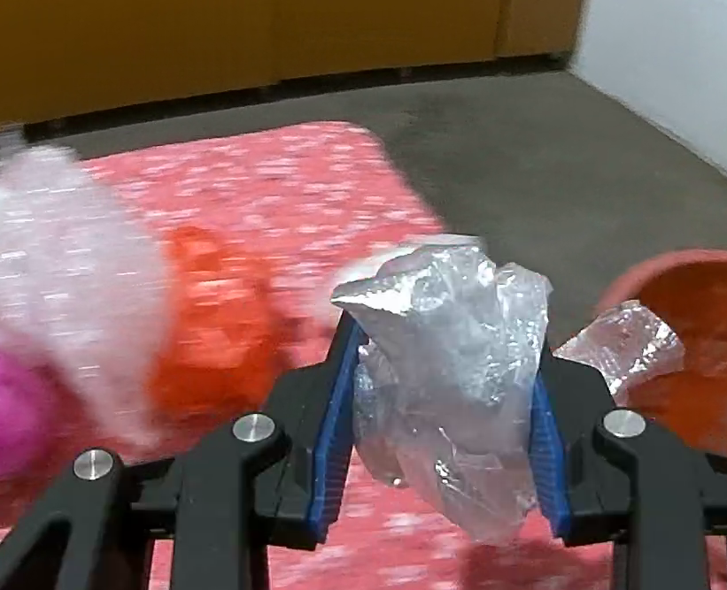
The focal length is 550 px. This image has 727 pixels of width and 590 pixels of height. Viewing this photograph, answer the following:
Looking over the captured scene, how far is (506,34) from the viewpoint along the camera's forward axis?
5.605 ft

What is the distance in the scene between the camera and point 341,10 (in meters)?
1.497

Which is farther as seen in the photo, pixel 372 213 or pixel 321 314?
pixel 372 213

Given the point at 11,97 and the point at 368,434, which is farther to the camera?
the point at 11,97

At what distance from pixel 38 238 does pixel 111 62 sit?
1487 mm

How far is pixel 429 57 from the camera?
5.572 feet

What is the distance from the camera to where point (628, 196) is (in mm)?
1285

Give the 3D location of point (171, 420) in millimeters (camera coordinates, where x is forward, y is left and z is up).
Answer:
(274, 102, -70)

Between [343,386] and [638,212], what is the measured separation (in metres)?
1.349

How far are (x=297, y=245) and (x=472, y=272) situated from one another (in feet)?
0.951

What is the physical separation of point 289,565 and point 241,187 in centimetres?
30.0

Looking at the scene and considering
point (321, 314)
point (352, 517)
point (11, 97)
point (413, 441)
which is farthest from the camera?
point (11, 97)

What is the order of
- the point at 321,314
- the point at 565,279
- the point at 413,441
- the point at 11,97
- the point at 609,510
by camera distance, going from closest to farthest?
the point at 609,510, the point at 413,441, the point at 321,314, the point at 565,279, the point at 11,97

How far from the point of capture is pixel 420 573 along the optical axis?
8.55 inches

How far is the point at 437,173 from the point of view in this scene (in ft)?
4.445

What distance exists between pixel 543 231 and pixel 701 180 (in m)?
0.618

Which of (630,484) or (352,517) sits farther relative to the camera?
(352,517)

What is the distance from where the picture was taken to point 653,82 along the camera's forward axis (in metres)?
1.522

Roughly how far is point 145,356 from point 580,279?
0.998 metres

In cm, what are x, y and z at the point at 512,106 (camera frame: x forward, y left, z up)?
(165.4, -48.1, 60.9)

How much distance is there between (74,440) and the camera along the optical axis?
0.258 m

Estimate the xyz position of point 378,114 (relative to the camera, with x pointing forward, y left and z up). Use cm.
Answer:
(158.2, -4.0, 54.1)

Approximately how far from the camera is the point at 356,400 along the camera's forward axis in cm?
10.1
